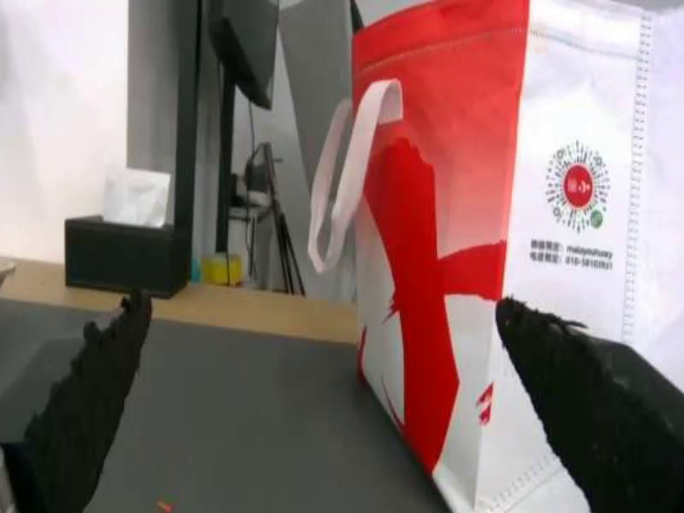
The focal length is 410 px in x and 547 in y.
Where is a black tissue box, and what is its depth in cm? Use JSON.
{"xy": [110, 256], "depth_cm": 75.7}
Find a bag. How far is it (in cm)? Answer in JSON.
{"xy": [521, 158], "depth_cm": 26.4}
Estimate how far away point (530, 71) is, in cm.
26.3
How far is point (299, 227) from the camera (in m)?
3.21
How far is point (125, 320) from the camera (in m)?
0.10
